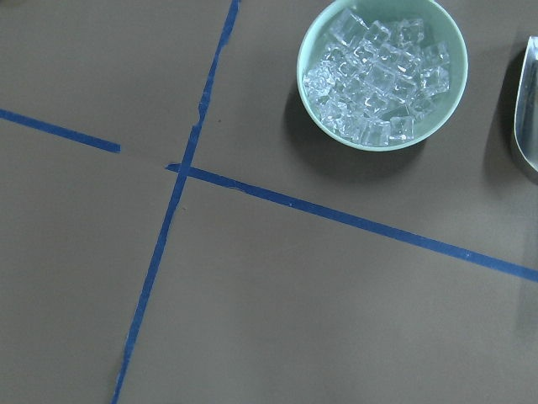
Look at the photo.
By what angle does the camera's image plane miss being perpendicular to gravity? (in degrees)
7°
